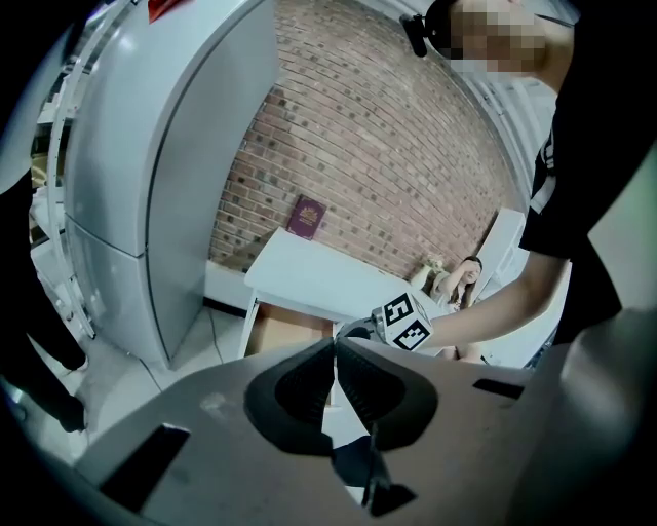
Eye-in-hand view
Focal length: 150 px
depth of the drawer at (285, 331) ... 55.5 cm.
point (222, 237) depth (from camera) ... 83.8 cm.
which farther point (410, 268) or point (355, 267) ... Point (410, 268).
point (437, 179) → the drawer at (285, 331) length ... 134.9 cm.
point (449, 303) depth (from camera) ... 104.0 cm.
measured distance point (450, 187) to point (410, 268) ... 73.8 cm.
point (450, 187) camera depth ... 97.1 cm.
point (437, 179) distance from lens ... 92.8 cm.
